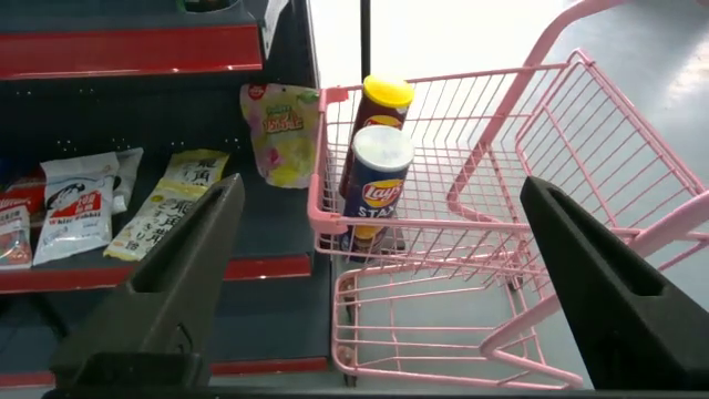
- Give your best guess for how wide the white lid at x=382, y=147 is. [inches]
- ~2.7 in
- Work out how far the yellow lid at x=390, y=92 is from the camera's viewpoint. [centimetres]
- ~47.6 cm
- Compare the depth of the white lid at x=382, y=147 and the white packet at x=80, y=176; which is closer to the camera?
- the white lid
